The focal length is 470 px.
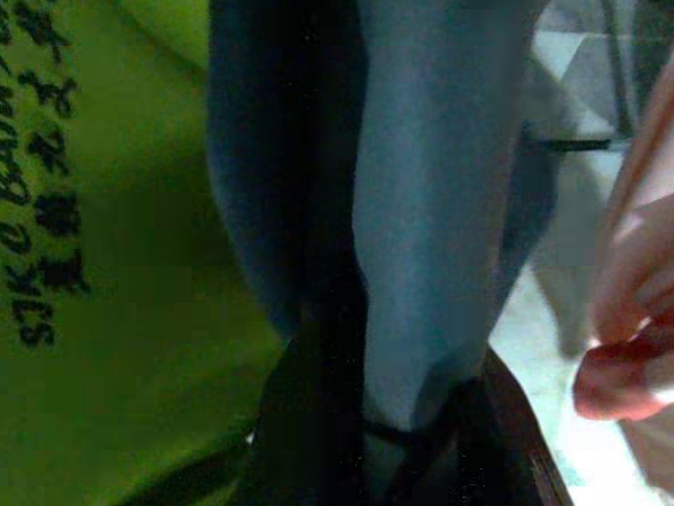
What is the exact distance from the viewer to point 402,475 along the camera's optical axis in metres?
0.065

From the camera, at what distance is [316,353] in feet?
0.231

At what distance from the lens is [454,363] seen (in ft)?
0.208

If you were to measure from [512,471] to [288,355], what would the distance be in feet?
0.115

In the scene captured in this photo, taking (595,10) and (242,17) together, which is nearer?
(242,17)

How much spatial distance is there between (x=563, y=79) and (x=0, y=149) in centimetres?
81.6

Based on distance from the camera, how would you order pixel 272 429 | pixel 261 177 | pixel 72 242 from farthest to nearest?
1. pixel 72 242
2. pixel 261 177
3. pixel 272 429

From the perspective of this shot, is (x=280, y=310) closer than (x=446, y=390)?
No

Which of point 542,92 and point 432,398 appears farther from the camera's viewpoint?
point 542,92

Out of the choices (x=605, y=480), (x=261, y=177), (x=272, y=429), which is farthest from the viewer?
(x=605, y=480)

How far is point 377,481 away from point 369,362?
1.7cm

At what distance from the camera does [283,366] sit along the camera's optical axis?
0.071 meters

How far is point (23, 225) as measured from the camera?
0.689ft

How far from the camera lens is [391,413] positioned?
0.215 ft

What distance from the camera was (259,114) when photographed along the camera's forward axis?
0.077 metres

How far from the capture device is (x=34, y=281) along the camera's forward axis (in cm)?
21.2

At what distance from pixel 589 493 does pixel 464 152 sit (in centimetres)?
73.8

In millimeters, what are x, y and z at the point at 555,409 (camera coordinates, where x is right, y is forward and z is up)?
(308, 656, -220)

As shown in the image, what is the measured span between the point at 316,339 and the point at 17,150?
20.7cm

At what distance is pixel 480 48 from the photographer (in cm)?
5.3

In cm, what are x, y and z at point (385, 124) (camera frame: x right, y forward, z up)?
(0.6, 5.7, 1.6)

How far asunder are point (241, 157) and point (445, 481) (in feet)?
0.195

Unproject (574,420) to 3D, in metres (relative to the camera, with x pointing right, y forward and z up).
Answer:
(0.331, 0.646, -0.233)
